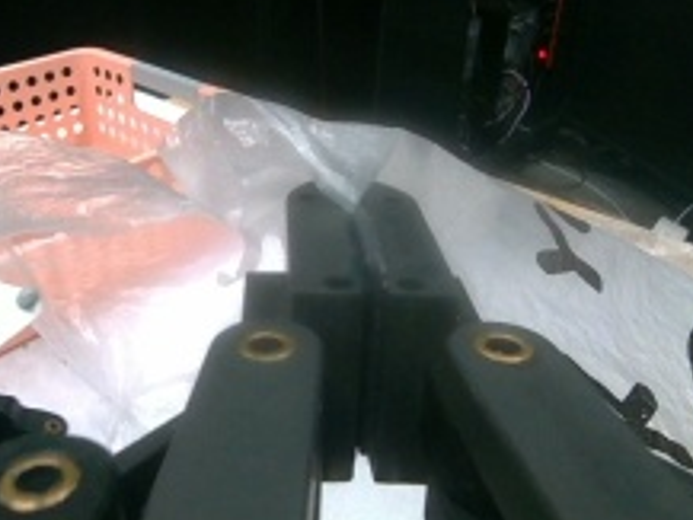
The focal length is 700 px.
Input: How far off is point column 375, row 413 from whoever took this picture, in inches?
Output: Around 3.3 inches.
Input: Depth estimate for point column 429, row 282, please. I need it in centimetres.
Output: Looks like 8.2 centimetres.
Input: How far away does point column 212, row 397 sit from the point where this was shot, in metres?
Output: Point column 212, row 397 sits about 0.064 metres away.
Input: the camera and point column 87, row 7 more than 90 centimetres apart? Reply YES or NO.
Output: YES
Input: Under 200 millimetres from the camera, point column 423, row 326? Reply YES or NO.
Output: YES
